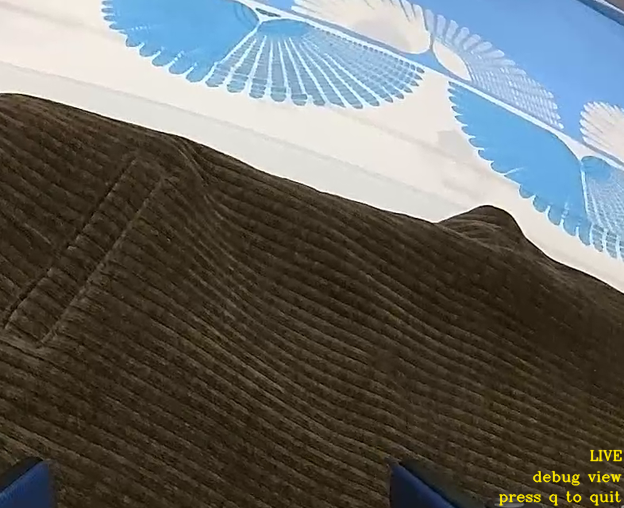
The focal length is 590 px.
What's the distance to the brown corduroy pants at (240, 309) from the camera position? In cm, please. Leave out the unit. 25.2
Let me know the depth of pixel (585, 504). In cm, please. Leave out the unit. 24.8
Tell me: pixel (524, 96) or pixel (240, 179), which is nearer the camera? pixel (240, 179)
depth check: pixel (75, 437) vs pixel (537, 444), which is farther pixel (537, 444)
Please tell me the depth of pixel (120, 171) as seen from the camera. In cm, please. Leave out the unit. 24.9
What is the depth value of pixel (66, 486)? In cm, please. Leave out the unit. 16.6
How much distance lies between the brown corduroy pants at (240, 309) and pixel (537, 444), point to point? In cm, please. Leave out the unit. 15.6
